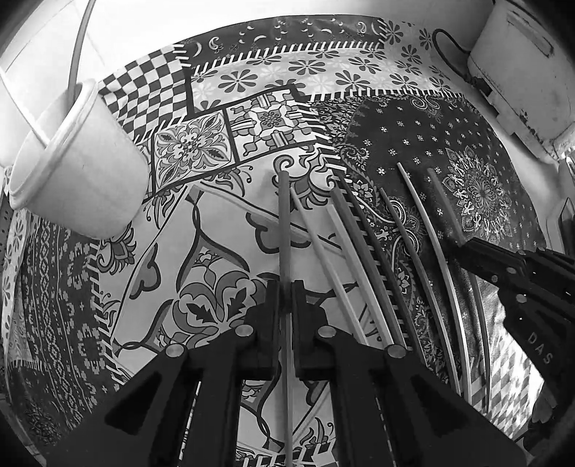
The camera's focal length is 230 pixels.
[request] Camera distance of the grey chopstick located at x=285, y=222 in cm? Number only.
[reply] 13.7
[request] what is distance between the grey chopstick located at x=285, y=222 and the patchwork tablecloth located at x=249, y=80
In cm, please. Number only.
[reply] 15.5
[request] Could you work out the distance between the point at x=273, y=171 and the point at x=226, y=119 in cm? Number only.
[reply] 6.9
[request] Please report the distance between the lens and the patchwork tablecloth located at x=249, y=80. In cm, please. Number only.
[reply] 18.2
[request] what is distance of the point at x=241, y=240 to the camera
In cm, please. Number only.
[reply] 13.6
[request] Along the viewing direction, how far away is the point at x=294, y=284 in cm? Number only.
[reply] 11.4
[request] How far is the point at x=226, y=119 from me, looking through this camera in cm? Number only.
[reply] 16.4
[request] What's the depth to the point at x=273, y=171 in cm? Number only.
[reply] 14.9
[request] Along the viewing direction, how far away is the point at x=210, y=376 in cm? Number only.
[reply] 5.4
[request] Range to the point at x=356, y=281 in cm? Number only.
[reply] 12.9
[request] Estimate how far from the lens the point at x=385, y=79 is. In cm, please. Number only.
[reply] 18.9
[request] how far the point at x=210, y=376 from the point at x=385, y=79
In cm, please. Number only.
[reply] 28.5
